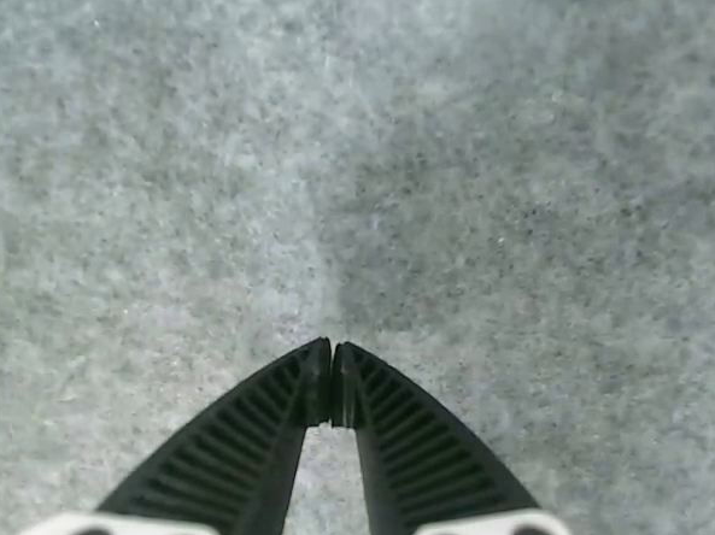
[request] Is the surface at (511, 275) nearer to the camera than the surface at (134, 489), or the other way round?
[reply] The surface at (134, 489).
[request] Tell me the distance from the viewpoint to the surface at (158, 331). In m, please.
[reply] 0.132 metres.
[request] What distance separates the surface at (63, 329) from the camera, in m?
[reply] 0.133 metres.
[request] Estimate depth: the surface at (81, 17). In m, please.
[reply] 0.113 metres.
